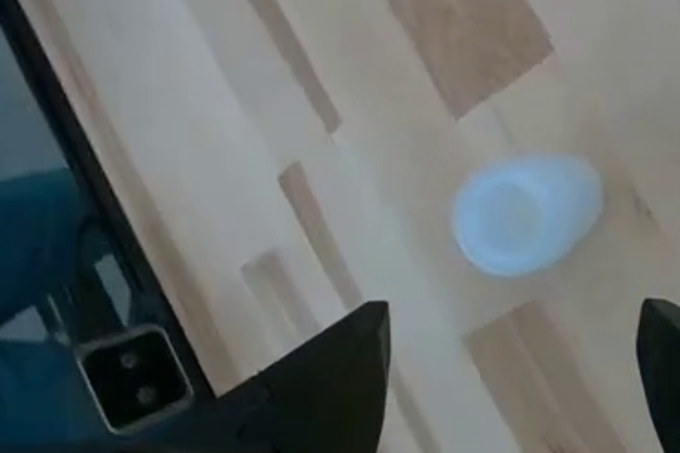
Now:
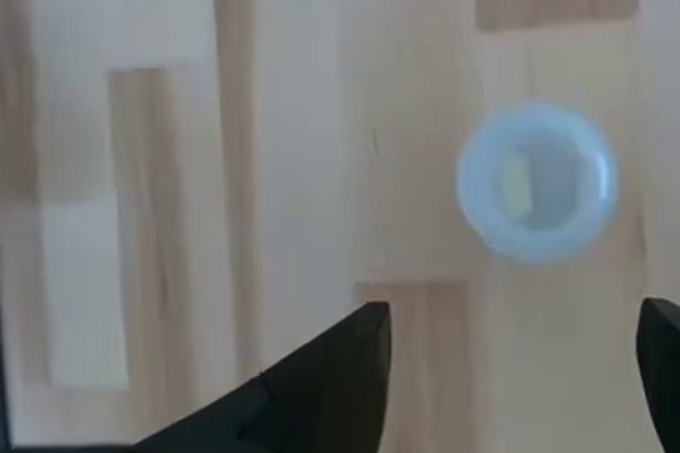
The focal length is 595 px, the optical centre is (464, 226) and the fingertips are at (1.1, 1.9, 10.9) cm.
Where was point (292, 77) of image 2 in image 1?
[352, 215]
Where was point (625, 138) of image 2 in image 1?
[595, 144]
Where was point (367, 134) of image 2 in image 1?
[417, 228]
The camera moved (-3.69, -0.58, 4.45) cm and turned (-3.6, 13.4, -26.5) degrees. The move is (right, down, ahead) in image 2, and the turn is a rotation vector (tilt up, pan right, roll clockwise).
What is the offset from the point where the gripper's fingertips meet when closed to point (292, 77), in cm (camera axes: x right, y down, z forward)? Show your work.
Same point in image 1: (352, 215)
Lens distortion: small
Corrected for the turn = (352, 215) rotated by (3.6, -13.4, 26.5) degrees = (230, 90)
Shift in x = 230 - 292 = -62 px
Pixels from centre = 230 - 464 = -234 px
Depth = (focal length * move right - pixels from centre * move ahead) / shift = (595 * (-3.69) - (-234) * 4.45) / (-62) = (-2195.55 - (-1041.3)) / (-62) = -1154.25 / (-62) = 18.6 cm
Right of the camera = (x - centre x) * depth / focal length = (292 - 464) * 18.6 / 595 = -5.4 cm
Down from the camera = (y - centre y) * depth / focal length = (77 - 226) * 18.6 / 595 = -4.7 cm
From the fingertips = (right, down, depth) - fingertips = (-5.4, -4.7, 18.6) - (1.1, 1.9, 10.9) = (-6.5, -6.6, 7.7) cm
Is that point where the fingertips would close? no
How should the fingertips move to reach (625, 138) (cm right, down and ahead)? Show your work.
Same point in image 1: (595, 144)
Lens distortion: small
Corrected for the turn = (595, 144) rotated by (3.6, -13.4, 26.5) degrees = (490, 144)
Shift in x = 490 - 625 = -135 px
Pixels from centre = 490 - 464 = 26 px
Depth = (focal length * move right - pixels from centre * move ahead) / shift = (595 * (-3.69) - 26 * 4.45) / (-135) = (-2195.55 - 115.7) / (-135) = -2311.25 / (-135) = 17.1 cm
Right of the camera = (x - centre x) * depth / focal length = (625 - 464) * 17.1 / 595 = 4.6 cm
Down from the camera = (y - centre y) * depth / focal length = (138 - 226) * 17.1 / 595 = -2.5 cm
From the fingertips = (right, down, depth) - fingertips = (4.6, -2.5, 17.1) - (1.1, 1.9, 10.9) = (3.5, -4.4, 6.2) cm
Is that point where the fingertips would close? no
